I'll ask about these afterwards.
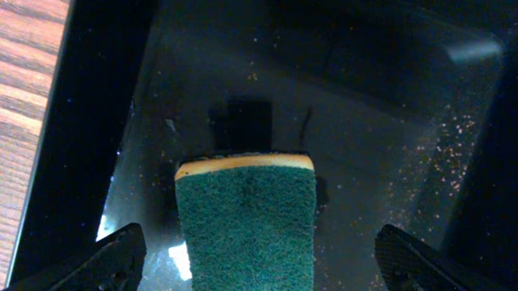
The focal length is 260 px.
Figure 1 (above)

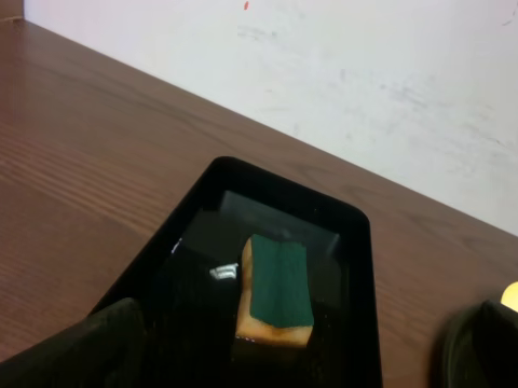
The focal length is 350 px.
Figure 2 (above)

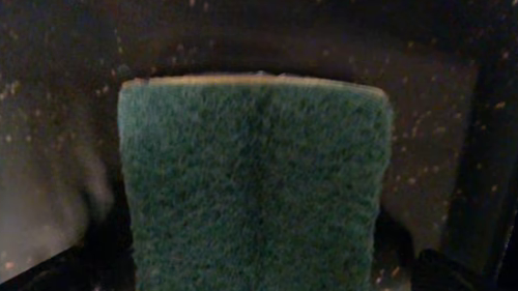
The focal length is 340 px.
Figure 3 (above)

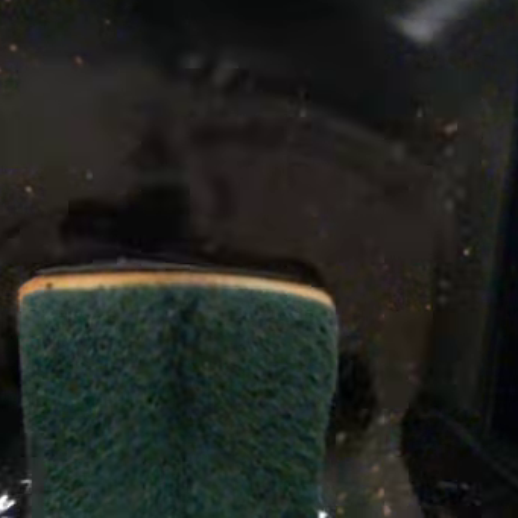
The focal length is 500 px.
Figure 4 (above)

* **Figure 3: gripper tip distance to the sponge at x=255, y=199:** 1 in
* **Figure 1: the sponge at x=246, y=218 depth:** 4 in
